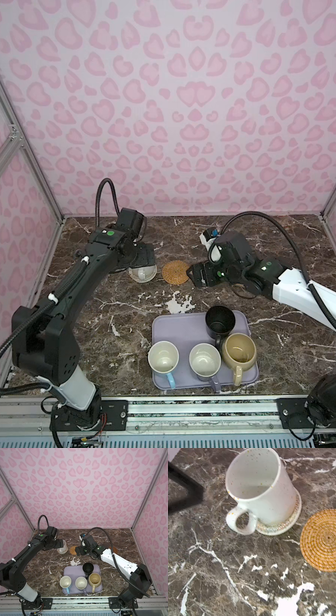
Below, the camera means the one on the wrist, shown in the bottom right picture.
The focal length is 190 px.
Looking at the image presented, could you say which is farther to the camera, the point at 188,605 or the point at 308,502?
the point at 188,605

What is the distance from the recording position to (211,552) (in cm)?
41.4

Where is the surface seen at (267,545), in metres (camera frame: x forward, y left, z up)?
(0.353, -0.032, -0.023)

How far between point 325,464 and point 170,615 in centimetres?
40.2

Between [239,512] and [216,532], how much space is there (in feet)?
0.48

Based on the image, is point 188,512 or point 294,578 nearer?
point 294,578

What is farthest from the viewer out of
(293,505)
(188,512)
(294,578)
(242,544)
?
(188,512)

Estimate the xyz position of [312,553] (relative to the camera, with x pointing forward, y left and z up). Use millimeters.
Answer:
(298, -101, -34)

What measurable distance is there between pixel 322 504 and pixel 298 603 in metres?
0.17

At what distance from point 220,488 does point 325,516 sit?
25.7 cm

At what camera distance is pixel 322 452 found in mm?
368

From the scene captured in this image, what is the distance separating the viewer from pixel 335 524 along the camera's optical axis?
11.59 inches

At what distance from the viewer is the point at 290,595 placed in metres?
0.30

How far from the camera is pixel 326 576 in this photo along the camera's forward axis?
276mm

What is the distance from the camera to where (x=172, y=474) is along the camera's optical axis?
172mm

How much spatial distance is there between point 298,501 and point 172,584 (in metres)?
0.29

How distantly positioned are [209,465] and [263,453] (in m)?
0.24

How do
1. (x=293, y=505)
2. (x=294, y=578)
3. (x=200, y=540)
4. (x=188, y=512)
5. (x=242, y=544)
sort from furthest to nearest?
(x=188, y=512)
(x=200, y=540)
(x=242, y=544)
(x=293, y=505)
(x=294, y=578)

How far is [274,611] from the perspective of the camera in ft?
0.99

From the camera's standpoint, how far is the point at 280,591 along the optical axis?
30.9cm

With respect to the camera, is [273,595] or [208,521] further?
[208,521]

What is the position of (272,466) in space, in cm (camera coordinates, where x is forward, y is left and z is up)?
(32.0, -3.7, 10.2)

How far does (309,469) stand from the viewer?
368 mm
